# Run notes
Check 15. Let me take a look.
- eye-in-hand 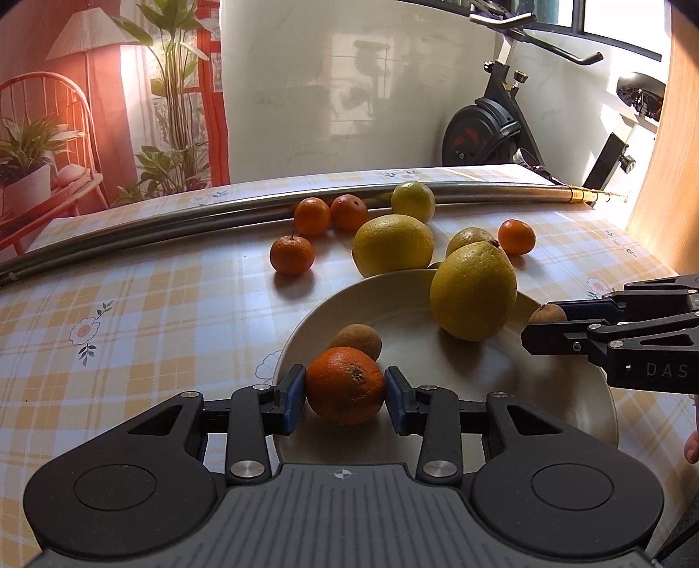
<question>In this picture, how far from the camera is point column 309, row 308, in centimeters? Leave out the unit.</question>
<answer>23.6</answer>
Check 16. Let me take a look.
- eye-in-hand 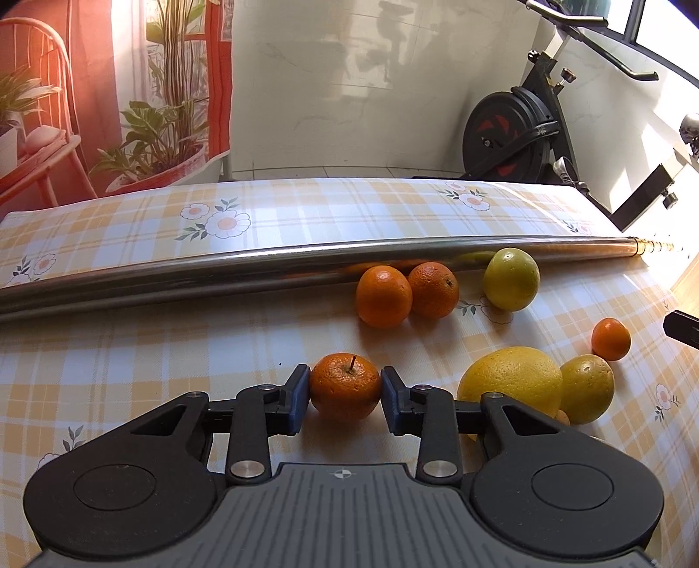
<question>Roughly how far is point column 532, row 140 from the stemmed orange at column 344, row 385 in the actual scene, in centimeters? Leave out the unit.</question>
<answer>114.6</answer>
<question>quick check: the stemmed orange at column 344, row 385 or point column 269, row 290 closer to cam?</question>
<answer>stemmed orange at column 344, row 385</answer>
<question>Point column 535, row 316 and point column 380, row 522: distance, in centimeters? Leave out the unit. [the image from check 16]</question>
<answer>24.7</answer>
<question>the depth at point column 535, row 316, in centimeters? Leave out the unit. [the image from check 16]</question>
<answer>23.9</answer>
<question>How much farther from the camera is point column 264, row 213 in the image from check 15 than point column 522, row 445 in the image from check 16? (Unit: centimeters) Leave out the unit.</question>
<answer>25.6</answer>
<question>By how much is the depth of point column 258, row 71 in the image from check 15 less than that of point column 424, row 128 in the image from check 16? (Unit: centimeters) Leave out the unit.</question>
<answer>25.6</answer>
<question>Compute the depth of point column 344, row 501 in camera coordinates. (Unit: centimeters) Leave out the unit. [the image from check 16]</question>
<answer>5.2</answer>
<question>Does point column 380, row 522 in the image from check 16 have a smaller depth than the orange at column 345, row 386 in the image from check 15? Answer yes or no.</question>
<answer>Yes</answer>
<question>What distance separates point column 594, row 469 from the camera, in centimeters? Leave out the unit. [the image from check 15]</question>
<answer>4.8</answer>
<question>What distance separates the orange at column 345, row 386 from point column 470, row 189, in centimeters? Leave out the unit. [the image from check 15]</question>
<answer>33.7</answer>
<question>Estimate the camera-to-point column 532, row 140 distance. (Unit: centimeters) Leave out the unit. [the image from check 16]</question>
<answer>89.0</answer>
